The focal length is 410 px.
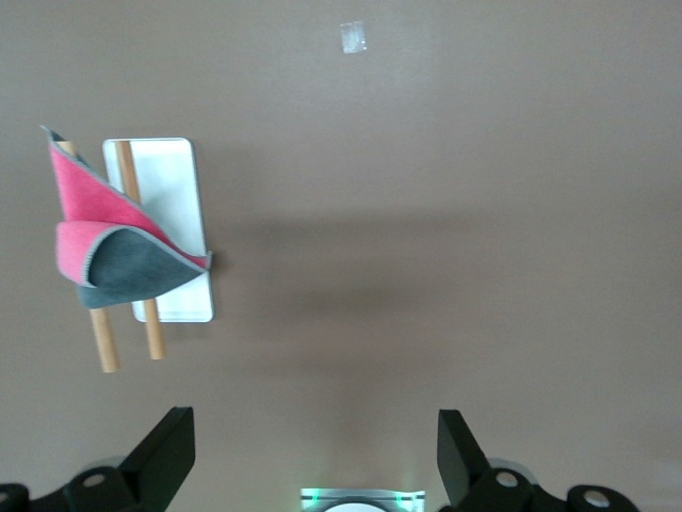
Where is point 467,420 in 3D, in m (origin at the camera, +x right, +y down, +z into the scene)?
(0.179, 0.233, 0.598)

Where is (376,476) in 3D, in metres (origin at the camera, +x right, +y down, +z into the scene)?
(0.050, 0.333, 0.635)

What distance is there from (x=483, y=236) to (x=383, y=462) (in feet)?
1.223

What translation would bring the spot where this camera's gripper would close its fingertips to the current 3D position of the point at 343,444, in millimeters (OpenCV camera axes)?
(9, 214, 454)

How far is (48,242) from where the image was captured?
1.776 ft

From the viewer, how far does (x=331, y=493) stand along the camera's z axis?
648 mm

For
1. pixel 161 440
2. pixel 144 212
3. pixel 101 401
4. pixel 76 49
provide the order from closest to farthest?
pixel 161 440 → pixel 144 212 → pixel 76 49 → pixel 101 401

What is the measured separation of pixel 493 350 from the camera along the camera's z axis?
0.564m

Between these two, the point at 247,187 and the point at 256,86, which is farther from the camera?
the point at 247,187

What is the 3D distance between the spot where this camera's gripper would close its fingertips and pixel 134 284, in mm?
333

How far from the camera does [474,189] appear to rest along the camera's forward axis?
0.502 meters

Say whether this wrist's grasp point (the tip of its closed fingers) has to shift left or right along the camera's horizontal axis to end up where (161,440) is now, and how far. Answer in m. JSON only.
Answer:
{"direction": "left", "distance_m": 0.045}

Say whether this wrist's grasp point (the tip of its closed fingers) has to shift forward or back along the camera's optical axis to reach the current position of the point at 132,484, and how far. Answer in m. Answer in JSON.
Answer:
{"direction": "back", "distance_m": 0.054}

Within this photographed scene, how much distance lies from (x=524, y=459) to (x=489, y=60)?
1.823 ft

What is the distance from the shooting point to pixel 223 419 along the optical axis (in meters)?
0.614

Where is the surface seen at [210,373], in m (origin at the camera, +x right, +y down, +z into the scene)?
(-0.192, 0.162, 0.590)

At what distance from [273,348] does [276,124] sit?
0.973 ft

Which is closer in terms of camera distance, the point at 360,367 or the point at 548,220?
the point at 548,220

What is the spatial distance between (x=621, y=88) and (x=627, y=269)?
8.69 inches

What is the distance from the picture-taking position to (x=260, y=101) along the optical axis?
0.481m

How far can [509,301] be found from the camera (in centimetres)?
54.2

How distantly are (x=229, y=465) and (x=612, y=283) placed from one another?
24.00 inches

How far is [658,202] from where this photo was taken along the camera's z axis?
0.498 metres

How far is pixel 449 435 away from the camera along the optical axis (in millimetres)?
131

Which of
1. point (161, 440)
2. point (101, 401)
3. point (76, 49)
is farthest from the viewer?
point (101, 401)

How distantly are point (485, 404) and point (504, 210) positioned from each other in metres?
0.280

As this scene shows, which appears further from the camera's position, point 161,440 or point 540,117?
point 540,117
